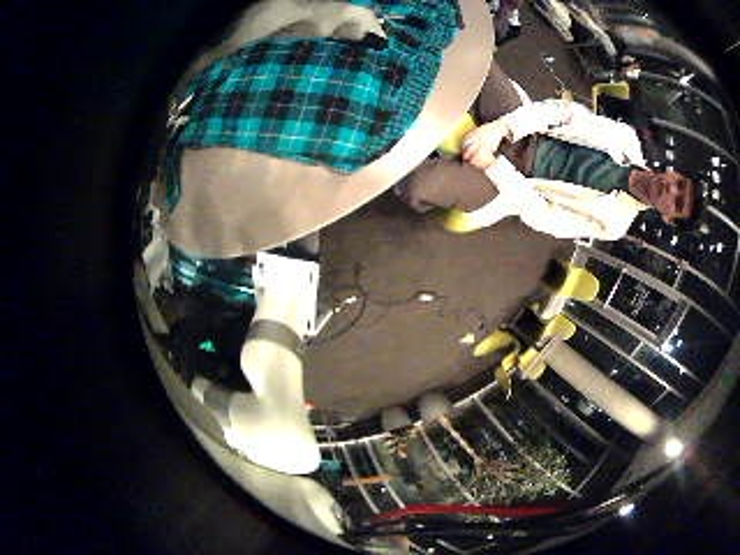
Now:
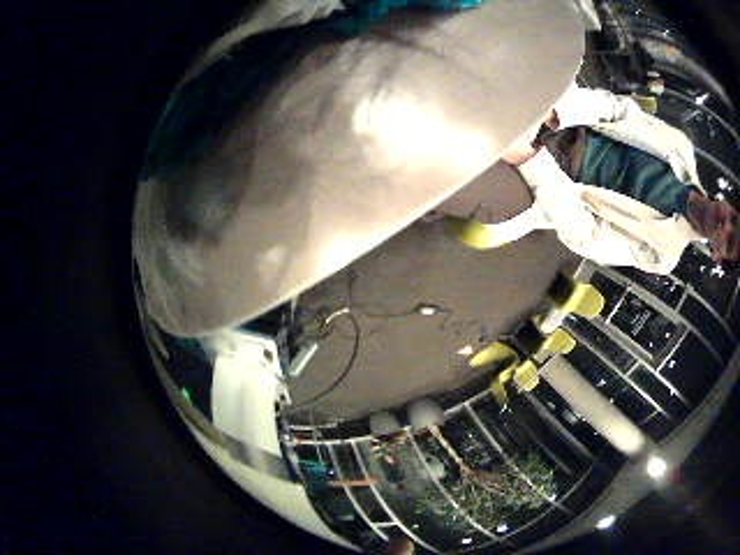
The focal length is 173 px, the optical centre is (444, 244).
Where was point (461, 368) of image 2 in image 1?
[465, 358]
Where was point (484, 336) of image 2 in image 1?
[484, 324]
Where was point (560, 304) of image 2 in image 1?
[555, 289]
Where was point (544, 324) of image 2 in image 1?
[544, 312]
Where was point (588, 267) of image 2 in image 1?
[582, 253]
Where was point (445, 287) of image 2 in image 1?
[440, 275]
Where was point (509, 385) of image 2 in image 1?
[514, 373]
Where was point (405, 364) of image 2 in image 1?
[411, 352]
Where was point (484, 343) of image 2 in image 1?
[485, 331]
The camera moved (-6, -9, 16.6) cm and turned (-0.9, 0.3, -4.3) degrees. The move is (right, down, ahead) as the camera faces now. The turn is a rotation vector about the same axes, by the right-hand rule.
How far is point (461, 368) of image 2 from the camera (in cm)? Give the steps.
Match in image 1: (465, 358)
Lens distortion: too large to triangulate
Estimated depth ≈ 210.7 cm
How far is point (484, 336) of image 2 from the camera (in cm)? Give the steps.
Match in image 1: (484, 324)
Lens distortion: too large to triangulate
Estimated depth ≈ 193.1 cm
